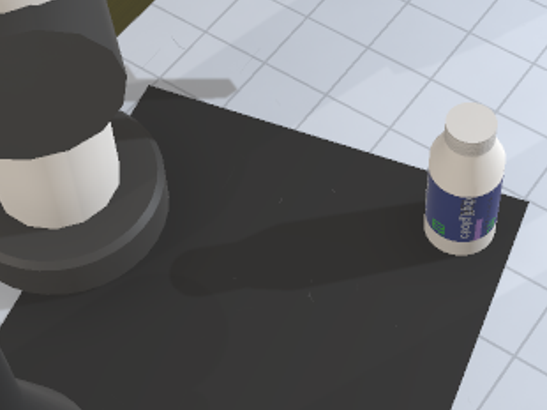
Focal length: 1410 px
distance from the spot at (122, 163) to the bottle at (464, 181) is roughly 0.217 m
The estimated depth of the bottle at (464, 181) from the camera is 0.814 m.
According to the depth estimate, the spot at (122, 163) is 0.884 m from the camera.
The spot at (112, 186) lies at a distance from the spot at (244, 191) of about 0.092 m.
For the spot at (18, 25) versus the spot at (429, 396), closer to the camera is the spot at (18, 25).
